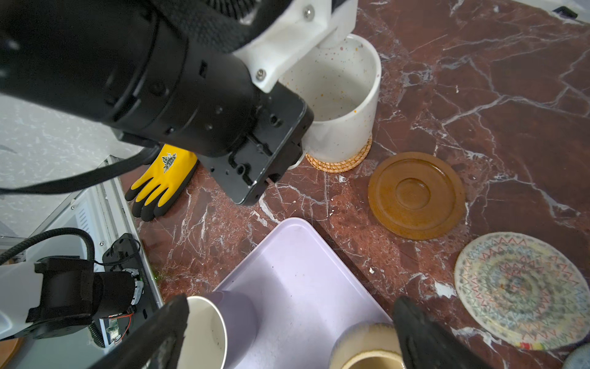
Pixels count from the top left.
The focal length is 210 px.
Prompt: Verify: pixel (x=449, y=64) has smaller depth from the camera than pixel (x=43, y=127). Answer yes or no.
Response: Yes

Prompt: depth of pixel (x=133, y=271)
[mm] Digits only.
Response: 363

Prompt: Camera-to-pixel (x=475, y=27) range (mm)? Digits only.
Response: 317

